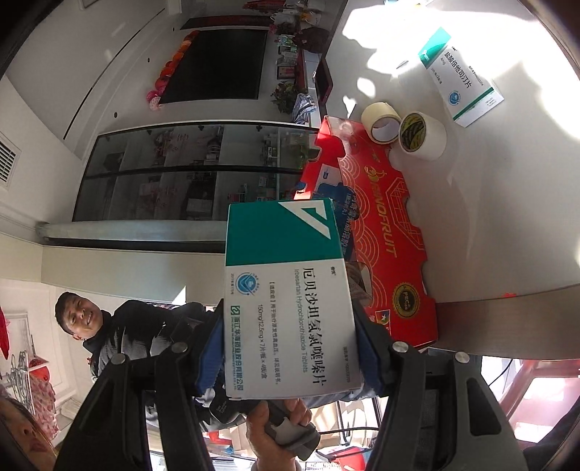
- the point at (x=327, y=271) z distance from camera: 11 centimeters
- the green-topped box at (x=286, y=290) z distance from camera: 10 centimeters
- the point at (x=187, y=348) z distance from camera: 7 centimeters
